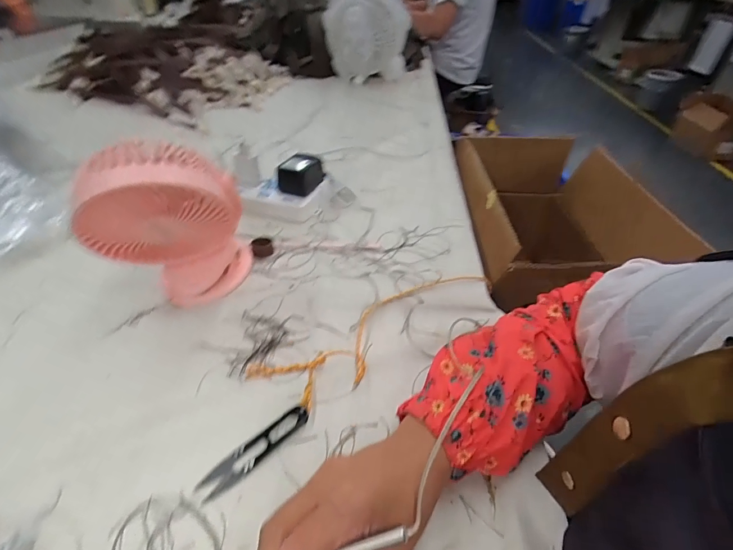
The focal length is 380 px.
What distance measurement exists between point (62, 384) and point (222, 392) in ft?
0.496

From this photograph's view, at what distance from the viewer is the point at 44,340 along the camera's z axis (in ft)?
1.292

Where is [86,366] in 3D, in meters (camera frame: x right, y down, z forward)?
(-0.277, 0.091, 0.379)

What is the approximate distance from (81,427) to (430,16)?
149.5 cm

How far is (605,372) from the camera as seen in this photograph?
0.970 feet

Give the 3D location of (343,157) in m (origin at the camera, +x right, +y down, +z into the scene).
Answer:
(-0.045, -0.230, 0.746)

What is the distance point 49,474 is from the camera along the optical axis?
312 mm

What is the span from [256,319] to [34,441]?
21.1 centimetres

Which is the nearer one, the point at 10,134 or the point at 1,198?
the point at 1,198

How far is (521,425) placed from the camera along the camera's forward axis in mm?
283

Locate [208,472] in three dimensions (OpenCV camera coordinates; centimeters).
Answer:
(-13.1, 16.2, 31.6)

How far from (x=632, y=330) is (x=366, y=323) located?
0.241m

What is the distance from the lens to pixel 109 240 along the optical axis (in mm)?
357

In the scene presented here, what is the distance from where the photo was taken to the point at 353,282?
0.473m

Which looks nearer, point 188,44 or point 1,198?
point 1,198

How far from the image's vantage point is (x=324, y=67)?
112.8 centimetres

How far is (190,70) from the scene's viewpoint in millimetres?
932

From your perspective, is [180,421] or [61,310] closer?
[180,421]

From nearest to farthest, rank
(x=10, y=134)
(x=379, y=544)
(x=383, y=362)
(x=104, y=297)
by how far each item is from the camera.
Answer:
1. (x=379, y=544)
2. (x=383, y=362)
3. (x=104, y=297)
4. (x=10, y=134)

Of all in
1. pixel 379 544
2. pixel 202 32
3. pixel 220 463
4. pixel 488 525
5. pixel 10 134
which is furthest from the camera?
pixel 202 32

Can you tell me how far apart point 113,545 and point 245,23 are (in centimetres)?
164.0

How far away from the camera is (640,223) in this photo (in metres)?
0.903

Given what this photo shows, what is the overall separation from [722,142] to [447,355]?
8.794 ft
